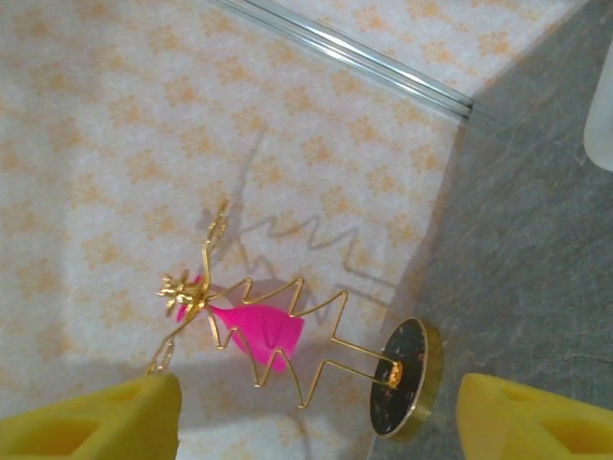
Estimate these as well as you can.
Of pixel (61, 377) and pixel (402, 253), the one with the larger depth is pixel (402, 253).
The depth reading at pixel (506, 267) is 43.0cm.
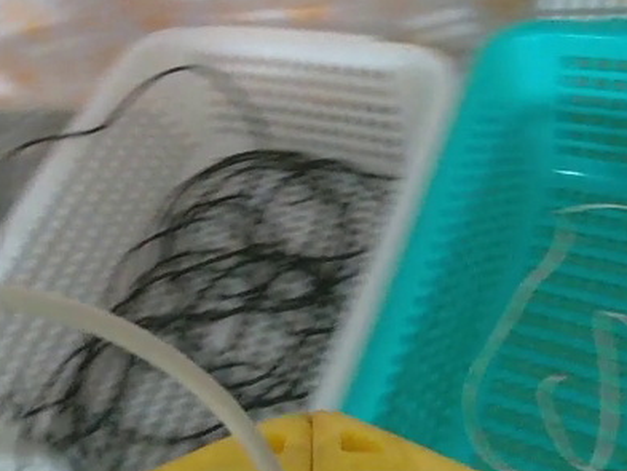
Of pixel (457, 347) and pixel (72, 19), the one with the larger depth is pixel (72, 19).
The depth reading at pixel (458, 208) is 33.4cm.
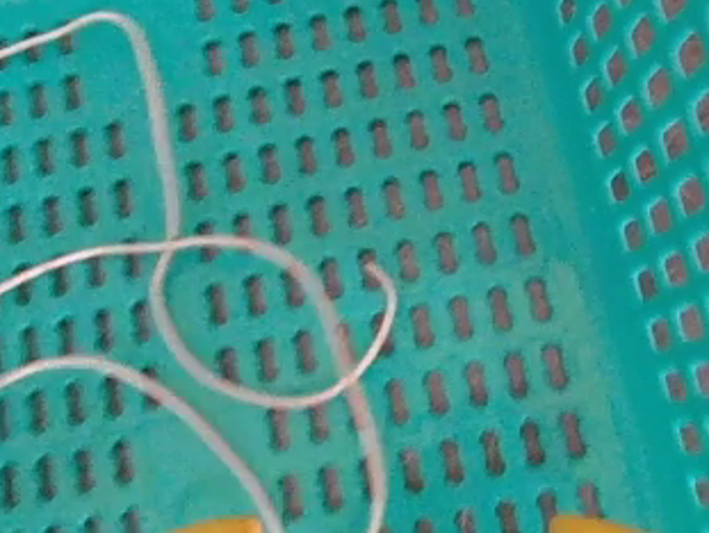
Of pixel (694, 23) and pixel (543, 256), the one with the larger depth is pixel (543, 256).
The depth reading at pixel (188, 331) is 20.7cm.
